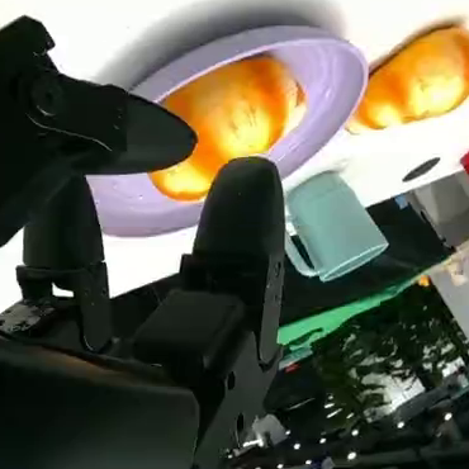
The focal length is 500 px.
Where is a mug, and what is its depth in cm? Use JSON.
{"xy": [341, 238], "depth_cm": 49.1}
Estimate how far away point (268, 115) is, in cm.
25.6
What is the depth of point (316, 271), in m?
0.503
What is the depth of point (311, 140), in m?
0.370
